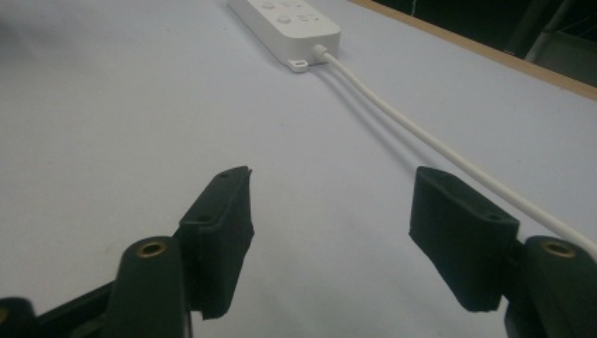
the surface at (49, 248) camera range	157 millimetres.
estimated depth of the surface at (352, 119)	263 millimetres.
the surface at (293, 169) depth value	214 millimetres.
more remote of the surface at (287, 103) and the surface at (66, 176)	The surface at (287, 103).
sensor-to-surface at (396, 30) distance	412 millimetres.
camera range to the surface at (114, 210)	176 millimetres.
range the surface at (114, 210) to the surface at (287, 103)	158 millimetres.
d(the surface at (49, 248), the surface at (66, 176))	52 millimetres.
